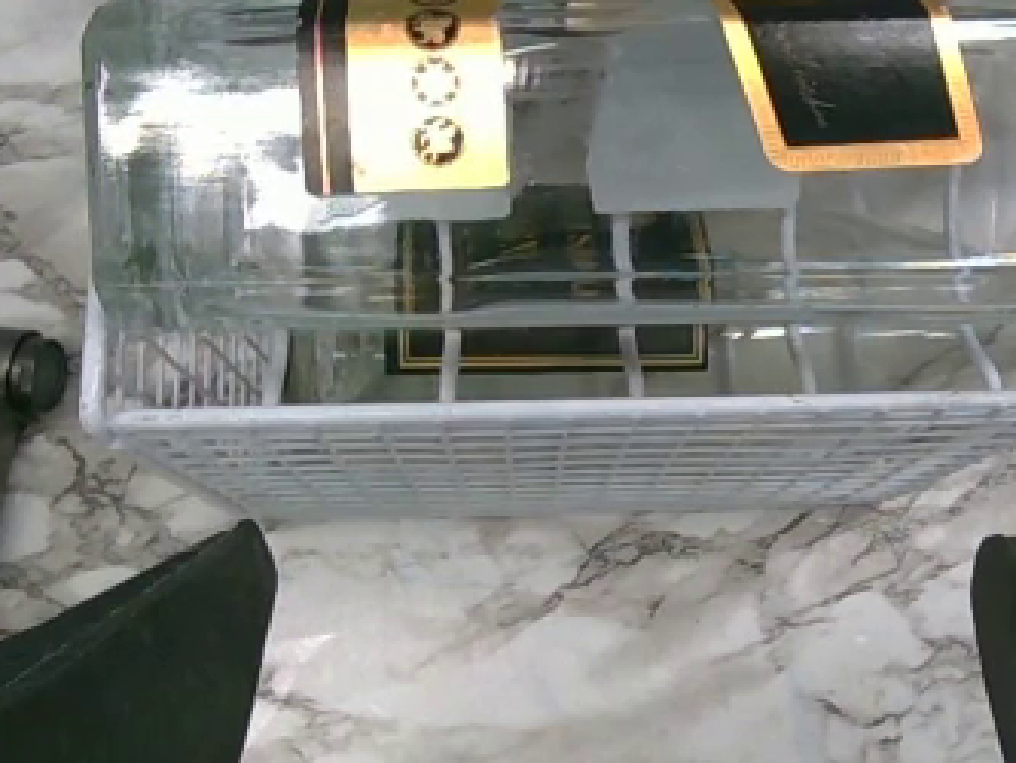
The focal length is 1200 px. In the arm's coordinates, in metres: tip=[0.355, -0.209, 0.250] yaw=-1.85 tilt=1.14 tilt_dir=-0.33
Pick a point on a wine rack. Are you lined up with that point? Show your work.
Wine rack: at (575, 453)
Spot straight below the gripper: (569, 665)
Error right in the image ≈ -0.004 m
Error up in the image ≈ 0.042 m
Image right, in the arm's axes = (cos(yaw), sin(yaw)) = (cos(-1.85), sin(-1.85)) = (-0.276, -0.961)
Image up, in the arm's axes = (-sin(yaw), cos(yaw)) = (0.961, -0.276)
Move = error right × image right + error up × image up = -0.004 × (-0.276, -0.961) + 0.042 × (0.961, -0.276) = (0.041, -0.008) m
New position = tip + move = (0.355, -0.209) + (0.041, -0.008) = (0.396, -0.217) m
Distance to move = √(0.041² + (-0.008)²) = 0.042 m
Lined up (within 0.02 m)? 0.042 ≥ 0.02, so no
